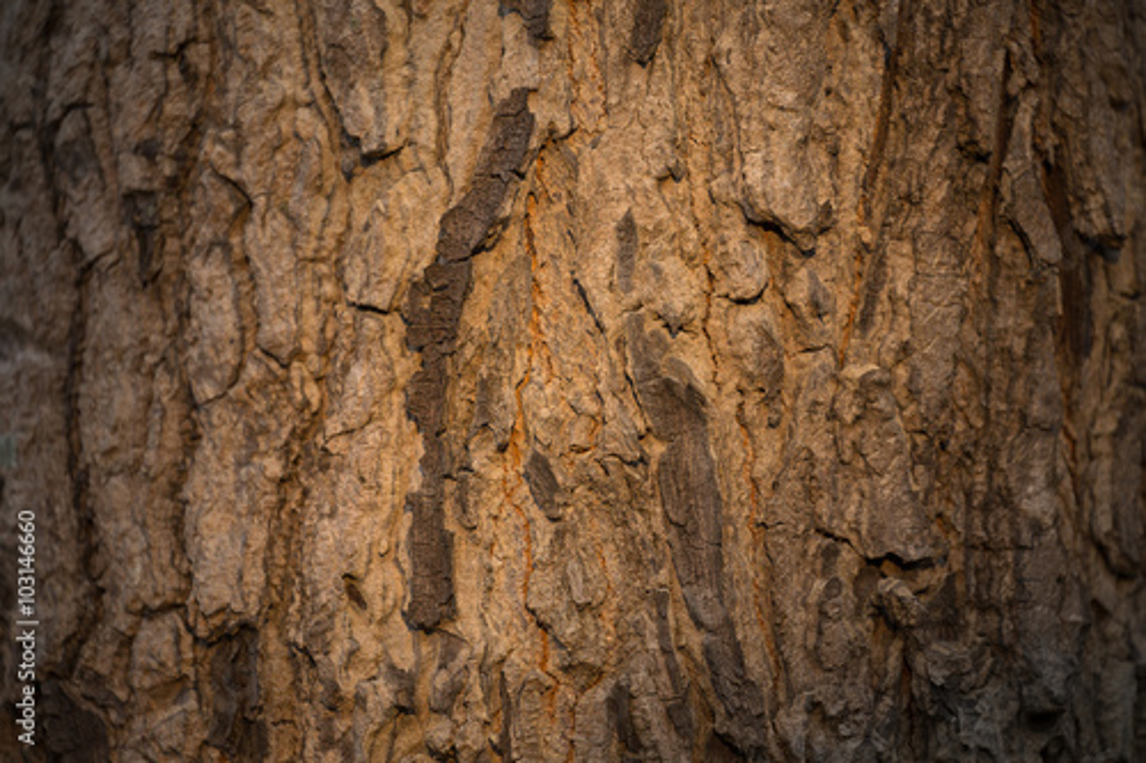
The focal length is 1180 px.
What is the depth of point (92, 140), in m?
0.463
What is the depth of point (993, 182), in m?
0.452
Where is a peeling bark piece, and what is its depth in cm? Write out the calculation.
Position in the image: (436, 349)
Opposite edges: (409, 624), (519, 88)
Size in the image = √((519 - 409)² + (624 - 88)²) = 547 px
Physical size ≈ 20.0 cm
Distance = focal length × physical size / size in the image = 1180 × 20.0 / 547 = 43.1 cm
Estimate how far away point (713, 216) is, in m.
0.430
